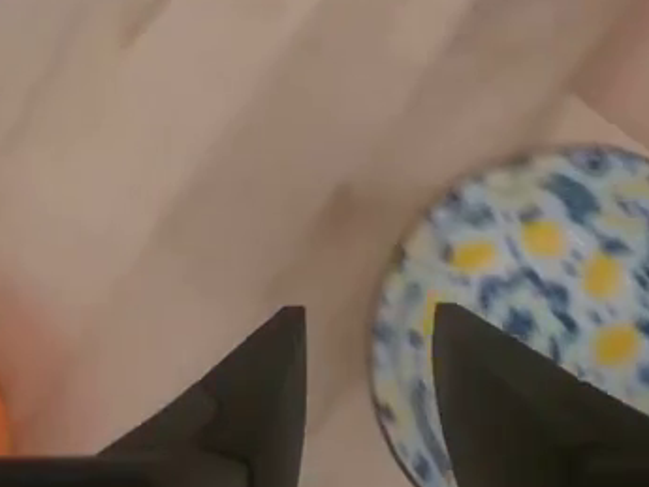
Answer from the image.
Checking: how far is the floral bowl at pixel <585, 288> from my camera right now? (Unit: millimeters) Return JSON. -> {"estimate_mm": 220}
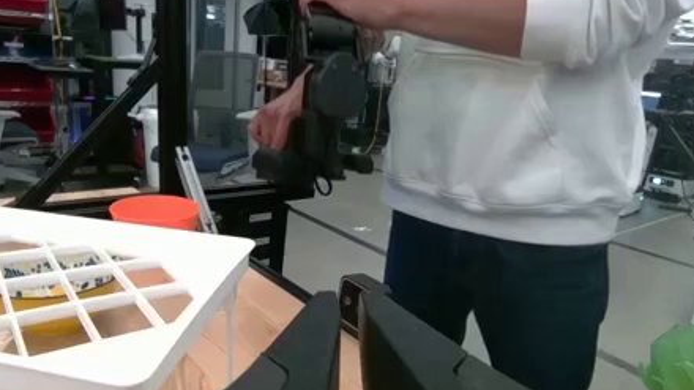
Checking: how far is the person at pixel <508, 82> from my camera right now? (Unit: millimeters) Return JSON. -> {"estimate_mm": 612}
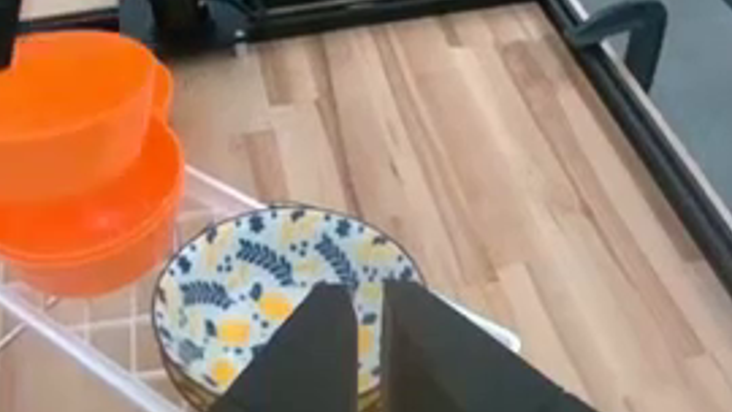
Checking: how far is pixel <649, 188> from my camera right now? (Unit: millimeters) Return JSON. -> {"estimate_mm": 734}
